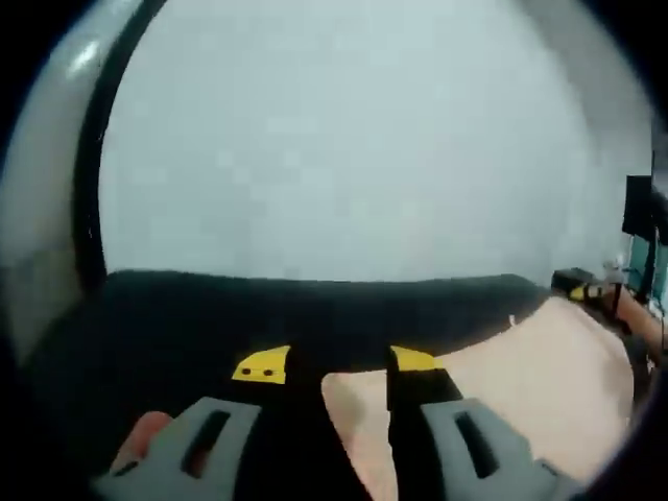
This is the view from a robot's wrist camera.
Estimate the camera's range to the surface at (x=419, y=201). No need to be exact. Around 43 centimeters
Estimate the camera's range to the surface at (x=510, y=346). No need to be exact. Around 23 centimeters
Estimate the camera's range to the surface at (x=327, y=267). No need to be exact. Around 42 centimeters
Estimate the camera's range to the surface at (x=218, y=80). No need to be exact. Around 25 centimeters
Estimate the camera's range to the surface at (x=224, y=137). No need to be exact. Around 29 centimeters
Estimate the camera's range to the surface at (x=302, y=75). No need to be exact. Around 29 centimeters
